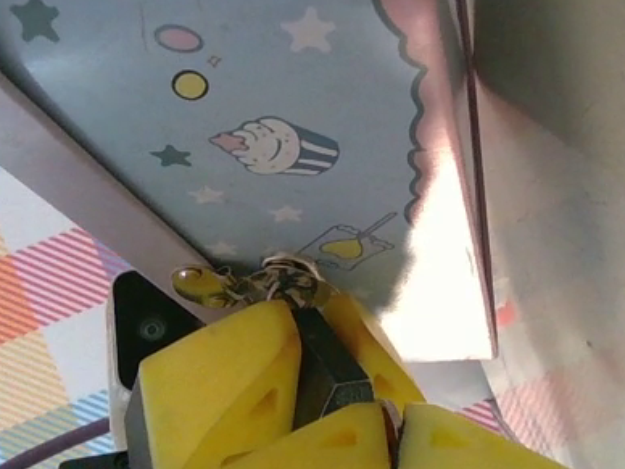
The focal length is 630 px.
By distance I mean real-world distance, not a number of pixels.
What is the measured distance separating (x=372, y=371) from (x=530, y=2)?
0.12 m

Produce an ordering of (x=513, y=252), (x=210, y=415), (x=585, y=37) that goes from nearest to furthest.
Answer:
(x=210, y=415)
(x=585, y=37)
(x=513, y=252)

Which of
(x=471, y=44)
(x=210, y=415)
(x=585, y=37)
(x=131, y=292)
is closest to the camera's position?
(x=210, y=415)

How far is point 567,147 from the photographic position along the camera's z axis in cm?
19.2

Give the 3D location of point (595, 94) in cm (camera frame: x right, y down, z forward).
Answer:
(7.5, -3.7, 15.9)

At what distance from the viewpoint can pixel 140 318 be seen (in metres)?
0.21

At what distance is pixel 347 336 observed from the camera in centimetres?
13.5

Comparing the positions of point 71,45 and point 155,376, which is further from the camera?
point 155,376

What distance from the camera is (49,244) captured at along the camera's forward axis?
2.356 feet

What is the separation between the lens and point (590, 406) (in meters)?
0.29

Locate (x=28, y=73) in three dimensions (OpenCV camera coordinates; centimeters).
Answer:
(-3.7, -2.1, 8.6)

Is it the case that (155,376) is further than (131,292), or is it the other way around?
(131,292)

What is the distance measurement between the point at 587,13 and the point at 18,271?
2.285 ft

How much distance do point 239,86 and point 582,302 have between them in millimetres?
196

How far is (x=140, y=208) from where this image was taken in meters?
0.12

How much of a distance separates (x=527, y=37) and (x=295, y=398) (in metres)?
0.13

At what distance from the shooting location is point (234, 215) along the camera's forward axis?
11.8 centimetres

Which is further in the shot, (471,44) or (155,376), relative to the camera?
(471,44)

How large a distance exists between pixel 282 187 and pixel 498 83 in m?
0.15

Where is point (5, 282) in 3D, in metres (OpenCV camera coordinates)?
(-0.328, 0.051, 0.722)

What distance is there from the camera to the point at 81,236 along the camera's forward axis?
2.350 ft

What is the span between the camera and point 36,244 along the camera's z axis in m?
0.72

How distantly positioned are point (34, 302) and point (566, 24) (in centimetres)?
68.3
